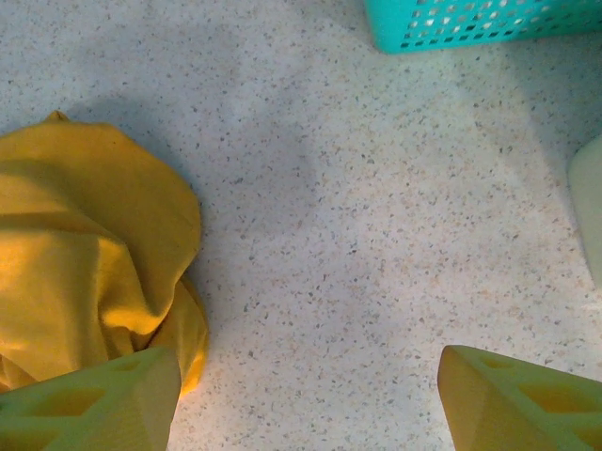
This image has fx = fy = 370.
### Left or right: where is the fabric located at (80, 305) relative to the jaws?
Left.

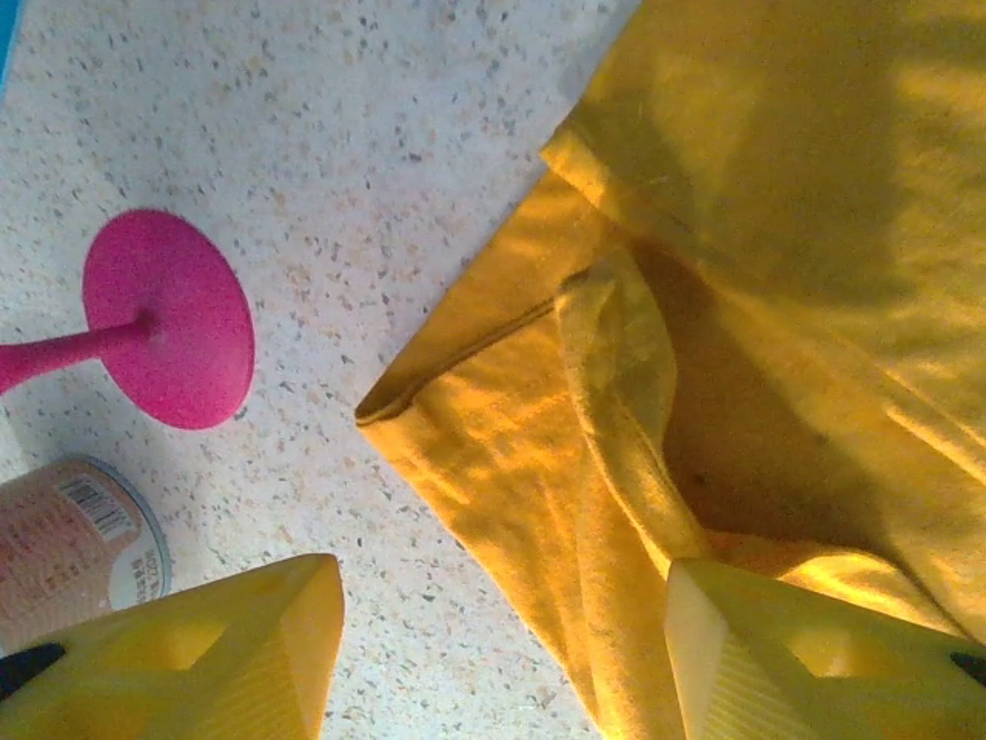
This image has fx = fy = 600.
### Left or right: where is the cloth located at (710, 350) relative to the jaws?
Right.

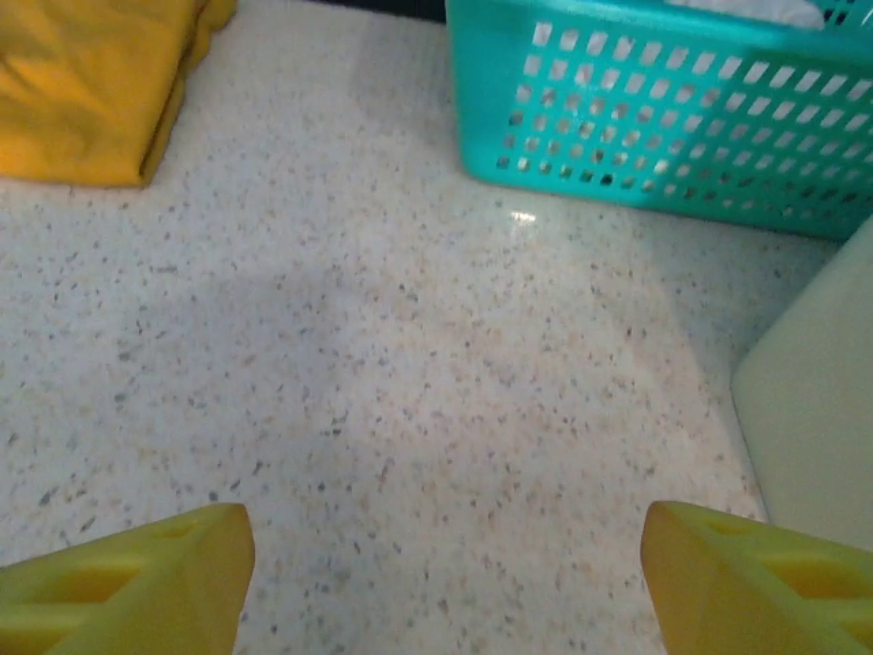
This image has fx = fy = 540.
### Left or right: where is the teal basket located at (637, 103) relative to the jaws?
Right.

